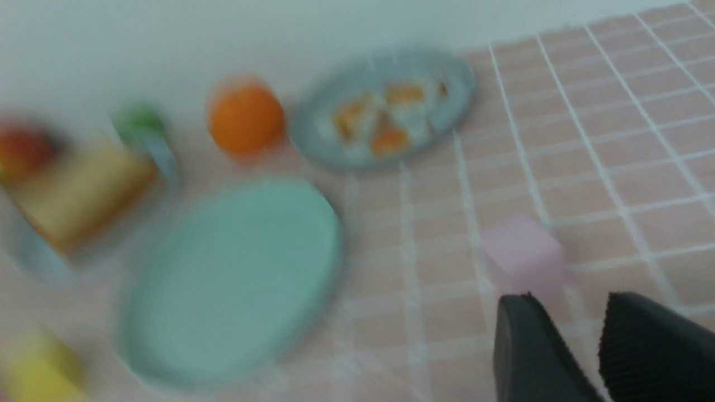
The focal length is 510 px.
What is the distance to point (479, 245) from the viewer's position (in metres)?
0.352

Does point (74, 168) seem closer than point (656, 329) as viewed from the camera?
No

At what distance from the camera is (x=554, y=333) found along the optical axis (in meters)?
0.095

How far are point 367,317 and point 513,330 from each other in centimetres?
25.1

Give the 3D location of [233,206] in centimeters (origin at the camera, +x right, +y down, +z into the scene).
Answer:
(-12.5, -0.3, 47.1)

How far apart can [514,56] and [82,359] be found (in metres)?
0.485

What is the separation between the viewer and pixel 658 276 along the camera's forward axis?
28.6 cm

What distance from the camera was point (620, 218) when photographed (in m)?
0.326

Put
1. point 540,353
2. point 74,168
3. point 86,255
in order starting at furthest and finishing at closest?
point 74,168
point 86,255
point 540,353

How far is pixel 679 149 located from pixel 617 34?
194mm

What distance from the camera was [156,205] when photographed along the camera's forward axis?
0.511 m

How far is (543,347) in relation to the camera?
0.091 meters

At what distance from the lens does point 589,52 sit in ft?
1.598

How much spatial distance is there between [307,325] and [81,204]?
0.290 m

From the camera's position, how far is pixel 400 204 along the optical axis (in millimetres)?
414

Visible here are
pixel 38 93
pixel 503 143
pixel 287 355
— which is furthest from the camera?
pixel 38 93

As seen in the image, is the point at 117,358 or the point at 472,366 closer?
the point at 472,366

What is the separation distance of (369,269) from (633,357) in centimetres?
28.7

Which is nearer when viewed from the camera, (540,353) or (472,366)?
(540,353)

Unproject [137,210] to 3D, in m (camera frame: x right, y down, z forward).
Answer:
(-0.230, 0.000, 0.506)

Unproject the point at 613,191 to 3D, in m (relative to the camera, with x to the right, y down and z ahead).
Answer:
(0.166, -0.012, 0.344)

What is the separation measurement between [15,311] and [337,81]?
0.404 meters

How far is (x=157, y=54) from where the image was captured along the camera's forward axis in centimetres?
57.8
